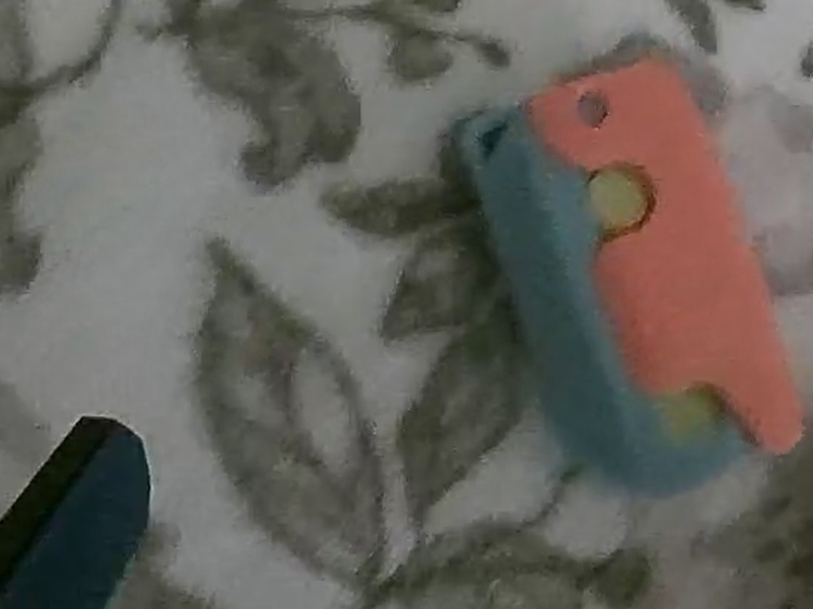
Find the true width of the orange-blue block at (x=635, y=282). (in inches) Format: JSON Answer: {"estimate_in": 1.6}
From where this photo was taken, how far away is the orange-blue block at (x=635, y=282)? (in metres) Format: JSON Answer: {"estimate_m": 0.141}
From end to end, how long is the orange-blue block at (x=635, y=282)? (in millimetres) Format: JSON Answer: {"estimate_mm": 68}
